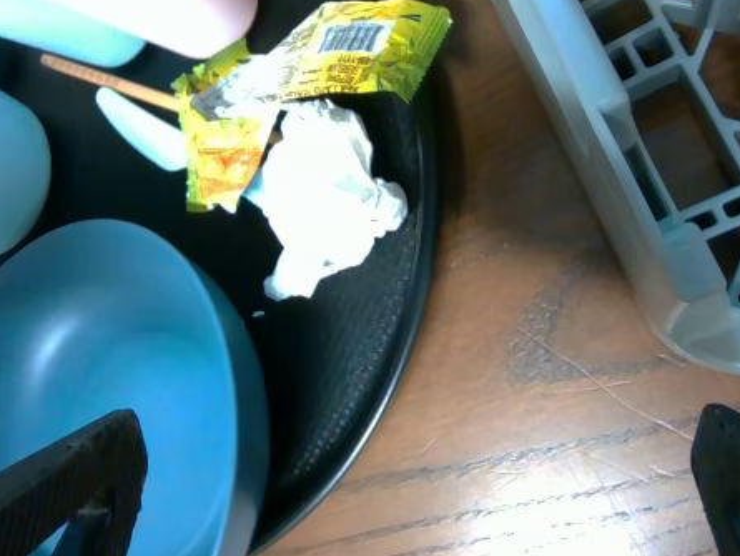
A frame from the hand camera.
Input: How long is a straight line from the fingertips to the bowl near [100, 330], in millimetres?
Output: 247 mm
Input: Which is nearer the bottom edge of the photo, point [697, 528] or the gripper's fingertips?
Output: point [697, 528]
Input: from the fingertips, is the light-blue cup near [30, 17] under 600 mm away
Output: yes
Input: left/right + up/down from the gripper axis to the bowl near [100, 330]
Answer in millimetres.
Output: left 166 mm and down 80 mm
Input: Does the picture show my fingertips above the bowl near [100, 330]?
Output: no
